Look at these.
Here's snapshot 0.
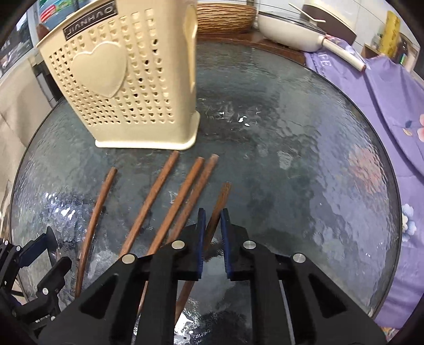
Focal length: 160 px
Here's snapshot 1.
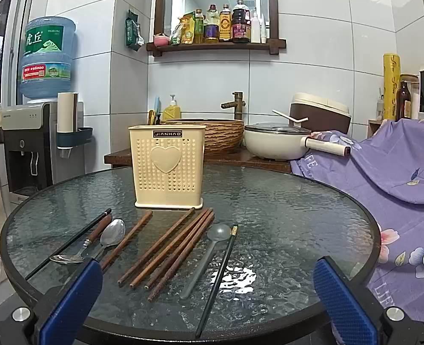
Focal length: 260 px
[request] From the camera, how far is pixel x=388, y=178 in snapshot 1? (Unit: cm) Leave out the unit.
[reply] 74.4
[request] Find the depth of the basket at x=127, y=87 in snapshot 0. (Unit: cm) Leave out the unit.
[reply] 10.2
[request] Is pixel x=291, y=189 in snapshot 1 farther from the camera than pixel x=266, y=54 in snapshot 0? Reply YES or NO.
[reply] YES
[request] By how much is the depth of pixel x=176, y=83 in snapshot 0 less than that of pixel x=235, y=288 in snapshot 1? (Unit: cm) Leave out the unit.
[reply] 16.4
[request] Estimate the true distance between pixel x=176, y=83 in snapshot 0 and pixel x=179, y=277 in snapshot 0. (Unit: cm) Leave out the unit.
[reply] 11.9
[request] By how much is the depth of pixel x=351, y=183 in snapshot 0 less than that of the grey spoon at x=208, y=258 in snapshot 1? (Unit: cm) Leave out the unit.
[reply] 18.2
